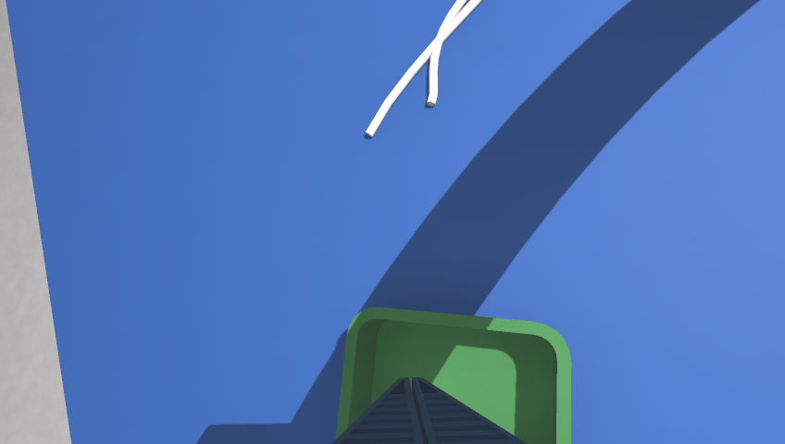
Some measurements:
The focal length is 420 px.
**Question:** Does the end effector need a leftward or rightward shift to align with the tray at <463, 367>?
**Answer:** right

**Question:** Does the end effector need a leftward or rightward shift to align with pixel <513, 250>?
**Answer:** right

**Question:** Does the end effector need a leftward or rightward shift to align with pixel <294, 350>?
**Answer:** left

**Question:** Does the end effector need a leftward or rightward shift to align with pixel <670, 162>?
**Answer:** right

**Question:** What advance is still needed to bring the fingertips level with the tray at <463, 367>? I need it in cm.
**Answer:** 11.7cm

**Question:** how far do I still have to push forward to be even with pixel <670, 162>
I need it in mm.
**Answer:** 119mm

